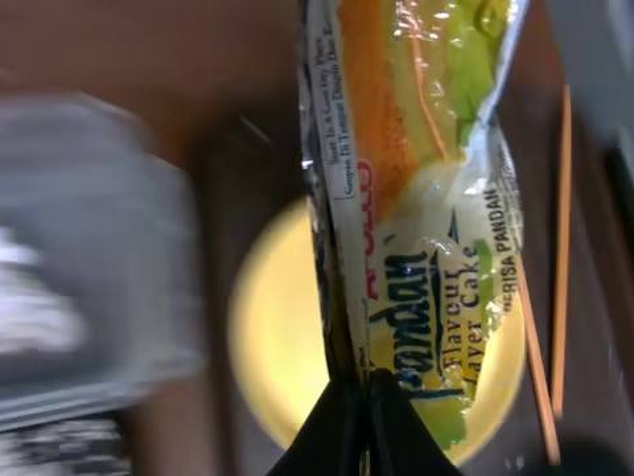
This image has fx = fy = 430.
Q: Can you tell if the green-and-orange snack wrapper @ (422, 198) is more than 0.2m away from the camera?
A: No
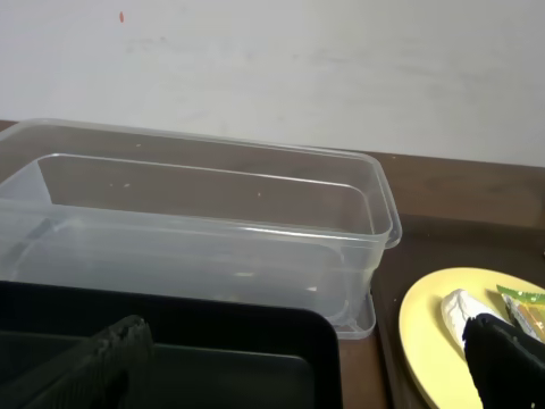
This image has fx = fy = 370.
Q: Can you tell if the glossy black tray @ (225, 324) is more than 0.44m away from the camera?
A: No
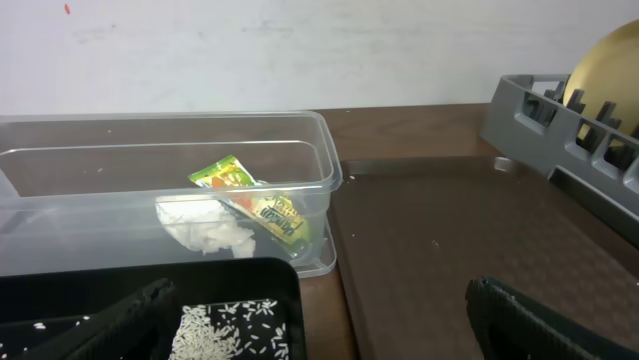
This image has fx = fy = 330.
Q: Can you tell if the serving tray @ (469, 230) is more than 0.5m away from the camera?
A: No
